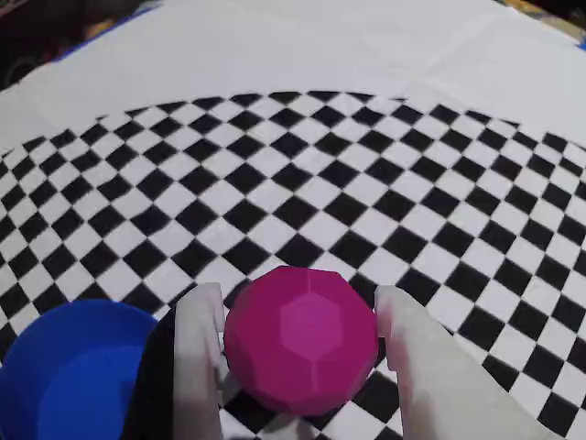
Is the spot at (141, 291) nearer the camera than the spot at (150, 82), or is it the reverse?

The spot at (141, 291).

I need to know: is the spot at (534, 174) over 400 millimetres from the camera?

No.

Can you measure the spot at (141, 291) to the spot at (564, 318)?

Roughly 230 millimetres.

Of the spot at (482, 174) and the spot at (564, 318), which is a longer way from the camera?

The spot at (482, 174).

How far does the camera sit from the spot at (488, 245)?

Roughly 276 millimetres.

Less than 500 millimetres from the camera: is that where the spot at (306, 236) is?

Yes.

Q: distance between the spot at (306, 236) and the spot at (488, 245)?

Roughly 104 millimetres.

